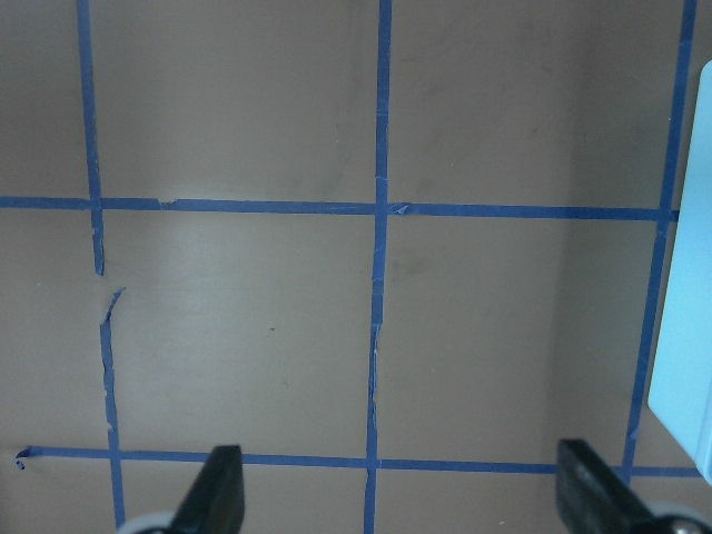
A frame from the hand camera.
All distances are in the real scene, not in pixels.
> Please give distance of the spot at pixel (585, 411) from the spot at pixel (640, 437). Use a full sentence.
Taking depth into account, the spot at pixel (585, 411) and the spot at pixel (640, 437) are 5.8 cm apart.
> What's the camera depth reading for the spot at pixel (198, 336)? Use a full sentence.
Along the camera's viewing axis, the spot at pixel (198, 336) is 46.8 cm out.
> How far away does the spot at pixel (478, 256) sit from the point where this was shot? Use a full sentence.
The spot at pixel (478, 256) lies at roughly 44.5 cm from the camera.
